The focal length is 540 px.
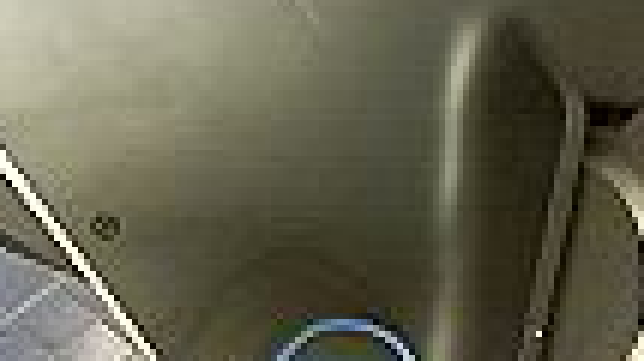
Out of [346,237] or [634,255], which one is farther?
[346,237]

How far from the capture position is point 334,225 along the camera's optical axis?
0.234 m

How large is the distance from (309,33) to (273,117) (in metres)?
0.037

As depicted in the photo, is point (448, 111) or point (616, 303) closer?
point (616, 303)

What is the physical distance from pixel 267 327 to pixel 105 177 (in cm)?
8.7

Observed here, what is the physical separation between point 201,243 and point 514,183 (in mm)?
135

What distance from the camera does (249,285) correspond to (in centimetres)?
22.5

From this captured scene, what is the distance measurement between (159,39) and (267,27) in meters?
0.041

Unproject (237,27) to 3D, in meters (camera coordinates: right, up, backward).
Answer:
(-0.032, 0.059, -0.218)

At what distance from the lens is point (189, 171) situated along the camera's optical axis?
0.216 m

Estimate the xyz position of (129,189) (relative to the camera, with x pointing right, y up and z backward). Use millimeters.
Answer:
(-70, -4, -210)

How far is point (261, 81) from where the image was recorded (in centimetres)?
22.2

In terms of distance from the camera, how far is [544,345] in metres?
0.236

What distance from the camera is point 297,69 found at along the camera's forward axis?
226mm

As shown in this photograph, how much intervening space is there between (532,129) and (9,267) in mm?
468

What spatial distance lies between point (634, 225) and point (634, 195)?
0.012 meters

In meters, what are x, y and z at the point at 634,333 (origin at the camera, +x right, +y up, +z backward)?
(0.119, -0.058, -0.190)

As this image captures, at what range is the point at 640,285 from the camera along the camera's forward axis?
18.9 cm

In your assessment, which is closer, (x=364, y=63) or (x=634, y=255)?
(x=634, y=255)

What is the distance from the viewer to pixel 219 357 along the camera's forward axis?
0.730 ft

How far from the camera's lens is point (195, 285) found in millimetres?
218
